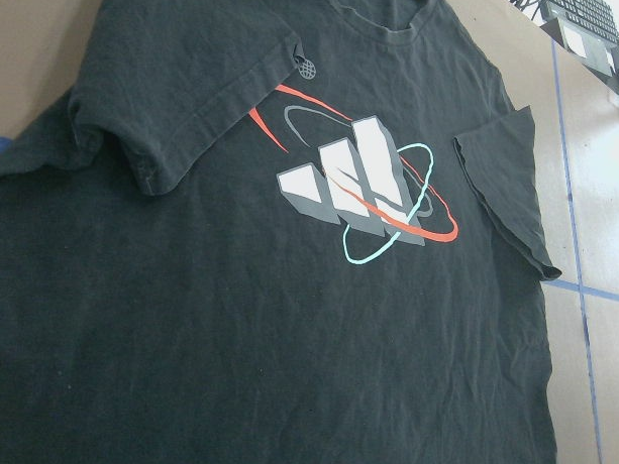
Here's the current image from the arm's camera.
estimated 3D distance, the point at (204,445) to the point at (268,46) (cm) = 29
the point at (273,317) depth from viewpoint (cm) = 32
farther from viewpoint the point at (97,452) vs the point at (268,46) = point at (268,46)
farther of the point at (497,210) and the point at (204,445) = point at (497,210)
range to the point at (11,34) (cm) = 25
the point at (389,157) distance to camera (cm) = 43
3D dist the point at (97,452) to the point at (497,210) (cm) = 44
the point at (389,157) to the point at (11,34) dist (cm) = 30
